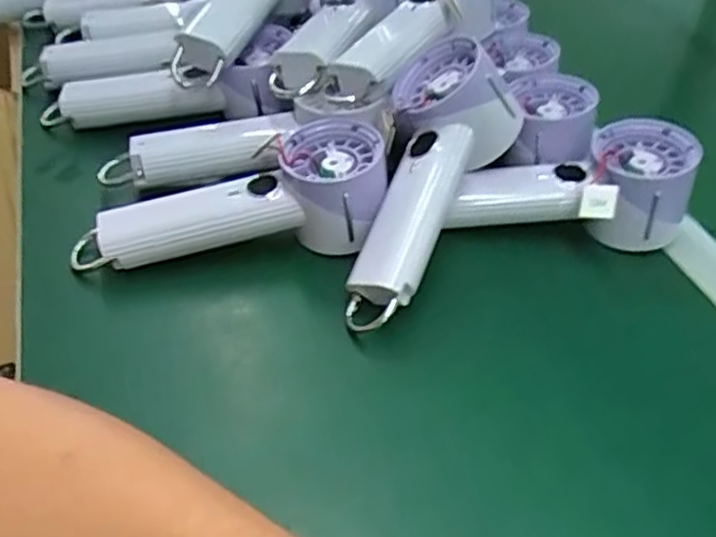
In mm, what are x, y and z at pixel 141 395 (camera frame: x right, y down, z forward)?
(-121, 71, 389)

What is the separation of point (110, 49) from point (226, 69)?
5.39 inches

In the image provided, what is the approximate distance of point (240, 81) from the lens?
1.579 ft

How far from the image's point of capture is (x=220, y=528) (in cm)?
22.8

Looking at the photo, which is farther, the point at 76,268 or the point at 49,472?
the point at 76,268

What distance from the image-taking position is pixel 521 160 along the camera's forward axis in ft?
1.504

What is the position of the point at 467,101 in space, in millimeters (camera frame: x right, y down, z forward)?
(65, -99, 412)

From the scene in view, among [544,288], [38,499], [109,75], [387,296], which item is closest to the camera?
[38,499]

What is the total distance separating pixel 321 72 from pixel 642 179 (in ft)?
0.679

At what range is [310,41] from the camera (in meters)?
0.501

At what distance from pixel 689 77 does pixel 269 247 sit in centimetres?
76.9

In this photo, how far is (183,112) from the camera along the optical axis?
0.500 meters

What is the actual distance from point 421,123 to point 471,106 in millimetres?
32

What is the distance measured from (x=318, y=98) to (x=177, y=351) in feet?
0.603

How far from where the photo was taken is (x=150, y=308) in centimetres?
41.1

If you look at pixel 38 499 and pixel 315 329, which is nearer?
pixel 38 499

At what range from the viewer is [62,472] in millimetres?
246

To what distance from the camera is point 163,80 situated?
509 millimetres

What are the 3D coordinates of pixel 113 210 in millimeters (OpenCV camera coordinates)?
(-146, -35, 417)

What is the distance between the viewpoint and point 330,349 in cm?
38.0

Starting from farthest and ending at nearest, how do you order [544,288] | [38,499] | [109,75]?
1. [109,75]
2. [544,288]
3. [38,499]

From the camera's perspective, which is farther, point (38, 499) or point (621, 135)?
point (621, 135)

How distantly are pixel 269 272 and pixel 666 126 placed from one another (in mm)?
266
